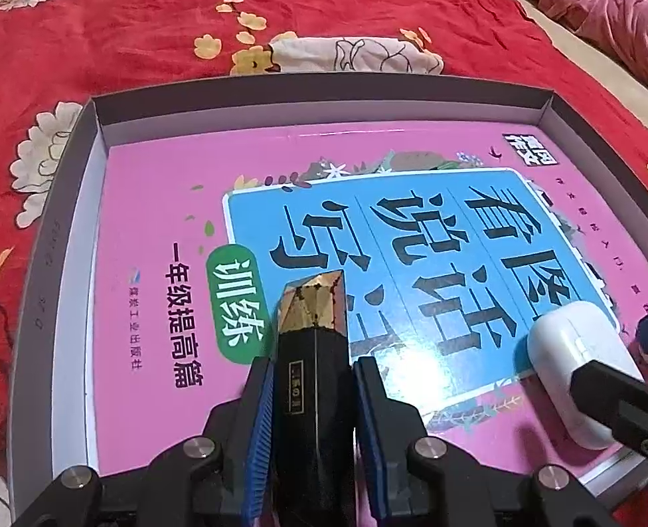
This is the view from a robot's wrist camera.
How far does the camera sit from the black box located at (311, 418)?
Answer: 10.2 cm
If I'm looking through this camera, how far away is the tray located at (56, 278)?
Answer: 12.3 cm
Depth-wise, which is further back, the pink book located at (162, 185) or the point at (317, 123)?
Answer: the point at (317, 123)
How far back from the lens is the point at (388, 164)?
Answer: 20.5 cm
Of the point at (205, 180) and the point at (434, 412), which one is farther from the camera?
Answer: the point at (205, 180)
